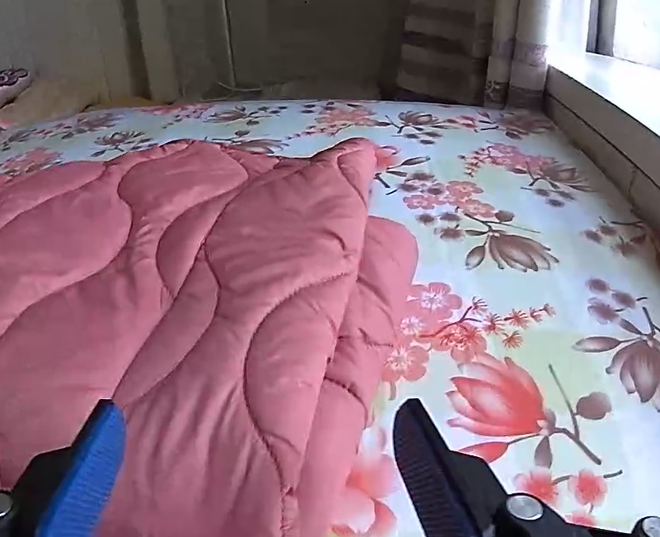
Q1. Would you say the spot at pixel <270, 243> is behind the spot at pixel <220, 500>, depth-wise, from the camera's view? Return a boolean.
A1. true

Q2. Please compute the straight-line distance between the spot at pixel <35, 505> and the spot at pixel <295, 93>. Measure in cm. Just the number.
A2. 116.0

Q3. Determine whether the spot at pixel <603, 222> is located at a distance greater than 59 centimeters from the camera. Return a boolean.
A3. false

